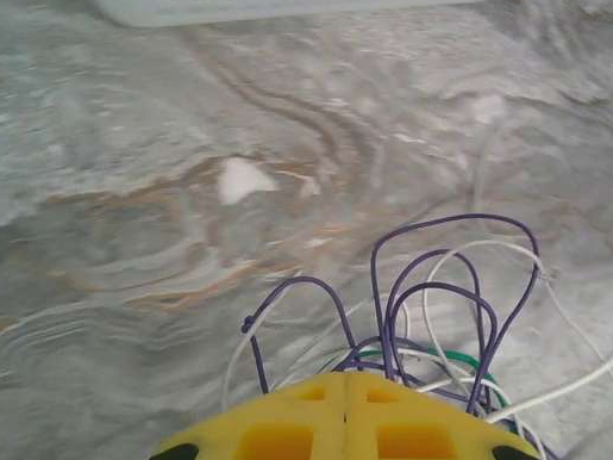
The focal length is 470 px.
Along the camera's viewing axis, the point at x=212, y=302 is 0.166 m out.
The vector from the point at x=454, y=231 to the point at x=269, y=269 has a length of 0.085 m.
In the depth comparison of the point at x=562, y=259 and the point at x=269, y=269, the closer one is the point at x=269, y=269.
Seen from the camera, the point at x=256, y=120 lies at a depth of 0.188 m.
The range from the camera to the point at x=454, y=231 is 0.204 m.
